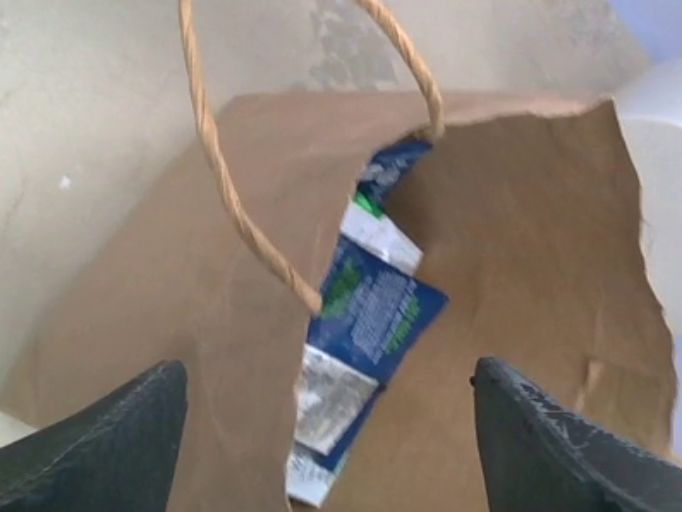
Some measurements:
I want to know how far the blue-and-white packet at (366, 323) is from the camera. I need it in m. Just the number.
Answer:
0.389
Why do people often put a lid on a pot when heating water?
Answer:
A lid traps heat, so the water boils faster.
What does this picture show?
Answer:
A brown paper bag with a twisted handle lies open on a pale surface, with blue, white and green packets inside and two dark gripper fingers at the bottom edge.
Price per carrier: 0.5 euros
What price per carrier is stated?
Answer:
0.5 euros
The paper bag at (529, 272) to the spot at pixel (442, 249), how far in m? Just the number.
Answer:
0.065
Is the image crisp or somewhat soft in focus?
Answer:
Somewhat soft and blurry
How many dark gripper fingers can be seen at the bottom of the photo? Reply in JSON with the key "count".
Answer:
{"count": 2}
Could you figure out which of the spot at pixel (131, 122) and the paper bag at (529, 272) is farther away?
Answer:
spot at pixel (131, 122)
